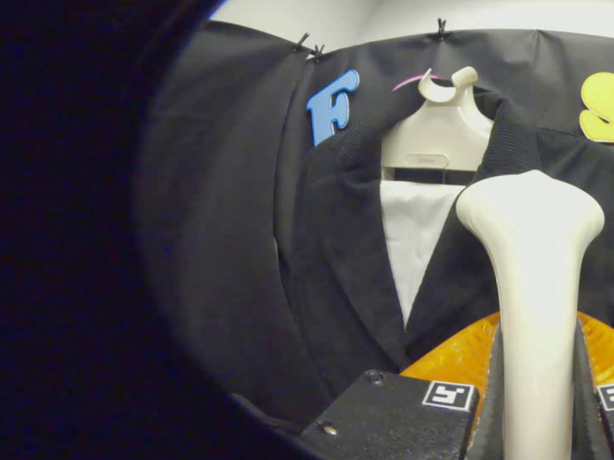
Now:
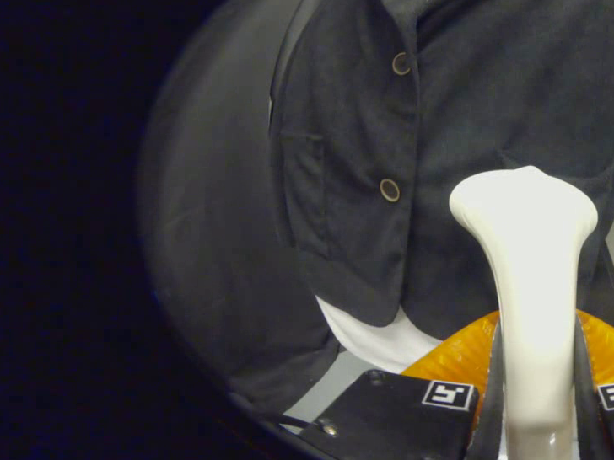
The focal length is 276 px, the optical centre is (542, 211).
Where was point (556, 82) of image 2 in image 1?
hidden
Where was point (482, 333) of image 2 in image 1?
on the gripper
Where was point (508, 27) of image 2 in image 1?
hidden
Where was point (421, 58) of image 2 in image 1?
hidden
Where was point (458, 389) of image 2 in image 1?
on the gripper
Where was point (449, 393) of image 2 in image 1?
on the gripper
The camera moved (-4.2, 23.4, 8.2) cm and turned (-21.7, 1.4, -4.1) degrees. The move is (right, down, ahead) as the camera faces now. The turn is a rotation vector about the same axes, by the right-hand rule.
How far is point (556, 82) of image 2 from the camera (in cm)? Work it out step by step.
In image 1: hidden, so can't triangulate
Depth by eye ≈ 20.0 cm
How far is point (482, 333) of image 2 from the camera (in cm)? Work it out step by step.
In image 1: it moves with the camera, so can't triangulate
Depth by eye ≈ 11.5 cm
